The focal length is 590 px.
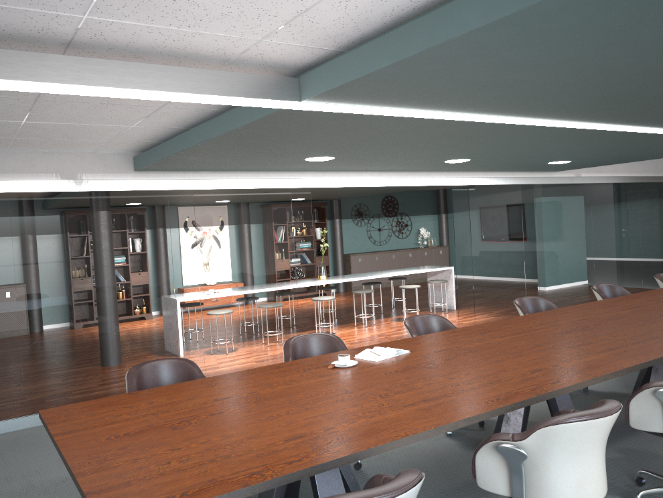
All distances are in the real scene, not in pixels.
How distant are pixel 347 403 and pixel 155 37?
1.64 metres

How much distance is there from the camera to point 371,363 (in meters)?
3.23

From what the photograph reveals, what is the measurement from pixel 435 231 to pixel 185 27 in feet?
43.5

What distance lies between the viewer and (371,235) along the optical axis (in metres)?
13.9

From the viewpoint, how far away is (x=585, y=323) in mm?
4019

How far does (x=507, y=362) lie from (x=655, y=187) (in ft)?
26.8

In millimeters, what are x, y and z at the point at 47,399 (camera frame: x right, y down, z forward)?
(-2308, 1221, 4850)

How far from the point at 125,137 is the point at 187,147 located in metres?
0.65

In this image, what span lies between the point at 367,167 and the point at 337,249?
715 centimetres

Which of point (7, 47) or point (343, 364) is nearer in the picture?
point (7, 47)

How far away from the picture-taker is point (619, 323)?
3950mm

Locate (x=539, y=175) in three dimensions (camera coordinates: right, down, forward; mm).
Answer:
(2819, -989, 8033)

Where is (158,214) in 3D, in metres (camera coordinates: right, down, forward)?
(-1.55, -0.31, 5.33)

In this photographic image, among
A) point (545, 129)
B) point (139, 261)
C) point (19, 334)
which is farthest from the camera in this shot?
point (139, 261)

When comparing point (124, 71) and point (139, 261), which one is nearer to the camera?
point (124, 71)

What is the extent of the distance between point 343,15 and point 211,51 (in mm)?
619

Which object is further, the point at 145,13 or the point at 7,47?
the point at 7,47

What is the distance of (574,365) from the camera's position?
115 inches

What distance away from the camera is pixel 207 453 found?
2.06m

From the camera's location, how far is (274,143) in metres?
3.94

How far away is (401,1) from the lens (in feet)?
6.43

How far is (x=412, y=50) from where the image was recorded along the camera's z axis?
203 centimetres

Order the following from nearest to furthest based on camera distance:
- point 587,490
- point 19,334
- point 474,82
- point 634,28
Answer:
1. point 634,28
2. point 587,490
3. point 474,82
4. point 19,334
